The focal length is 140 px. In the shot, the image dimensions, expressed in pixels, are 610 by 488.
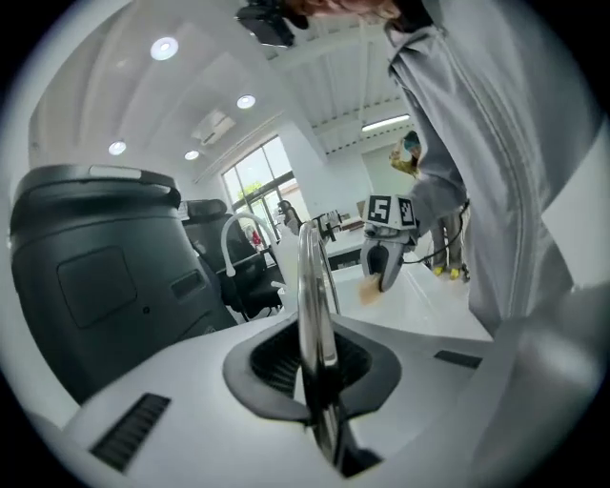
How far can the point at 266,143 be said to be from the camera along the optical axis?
5096 mm

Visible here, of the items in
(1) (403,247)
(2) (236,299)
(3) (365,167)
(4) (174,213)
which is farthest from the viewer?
(3) (365,167)

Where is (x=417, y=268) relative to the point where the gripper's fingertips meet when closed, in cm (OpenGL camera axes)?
(35.5, -2.9, -27.9)

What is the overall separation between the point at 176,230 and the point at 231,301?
0.505m

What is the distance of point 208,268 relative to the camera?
740 mm

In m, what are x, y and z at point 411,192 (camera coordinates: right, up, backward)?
(0.238, 0.114, -0.269)

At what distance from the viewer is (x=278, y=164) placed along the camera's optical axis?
5.208 meters

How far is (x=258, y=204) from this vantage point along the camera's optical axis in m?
6.048

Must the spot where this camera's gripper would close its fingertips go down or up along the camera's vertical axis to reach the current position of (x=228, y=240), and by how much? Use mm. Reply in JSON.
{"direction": "up", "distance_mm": 69}

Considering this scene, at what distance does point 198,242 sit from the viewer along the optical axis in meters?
0.778

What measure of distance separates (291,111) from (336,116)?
1557mm

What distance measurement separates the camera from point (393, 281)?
0.821 ft

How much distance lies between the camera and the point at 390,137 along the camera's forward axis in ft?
11.921

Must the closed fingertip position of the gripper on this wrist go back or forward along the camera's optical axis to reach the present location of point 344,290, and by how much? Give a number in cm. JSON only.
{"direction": "forward", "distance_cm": 42.3}

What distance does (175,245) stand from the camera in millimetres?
347

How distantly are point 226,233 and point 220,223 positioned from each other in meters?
0.717

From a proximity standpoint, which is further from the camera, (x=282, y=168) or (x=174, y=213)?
(x=282, y=168)

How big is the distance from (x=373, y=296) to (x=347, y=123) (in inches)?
153.65

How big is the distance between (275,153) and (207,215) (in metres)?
5.385

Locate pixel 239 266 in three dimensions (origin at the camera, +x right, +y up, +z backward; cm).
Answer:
(-27.3, -9.9, -56.4)

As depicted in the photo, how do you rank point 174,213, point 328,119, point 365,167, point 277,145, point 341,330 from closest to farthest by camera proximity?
point 341,330, point 174,213, point 328,119, point 365,167, point 277,145

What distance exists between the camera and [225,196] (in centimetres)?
649.0

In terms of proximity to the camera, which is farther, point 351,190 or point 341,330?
point 351,190

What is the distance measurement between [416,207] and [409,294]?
0.255 meters

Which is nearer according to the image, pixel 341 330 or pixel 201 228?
pixel 341 330

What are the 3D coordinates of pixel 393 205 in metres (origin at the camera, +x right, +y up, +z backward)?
(0.156, 0.067, -0.227)

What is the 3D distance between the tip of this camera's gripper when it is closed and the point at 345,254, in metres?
0.904
